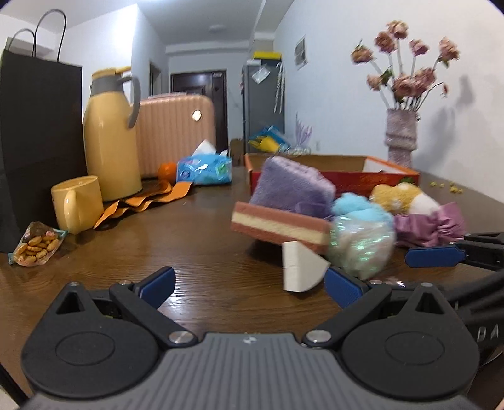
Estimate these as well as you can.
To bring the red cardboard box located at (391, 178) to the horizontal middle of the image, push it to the left.
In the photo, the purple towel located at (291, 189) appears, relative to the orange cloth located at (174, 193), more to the right.
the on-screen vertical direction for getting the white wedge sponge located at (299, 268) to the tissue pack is up
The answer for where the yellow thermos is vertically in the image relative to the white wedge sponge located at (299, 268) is up.
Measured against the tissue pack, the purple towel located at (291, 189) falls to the right in the image.
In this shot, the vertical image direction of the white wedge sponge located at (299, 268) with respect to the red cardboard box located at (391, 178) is down.
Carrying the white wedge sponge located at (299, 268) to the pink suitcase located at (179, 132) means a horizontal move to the left in the frame.
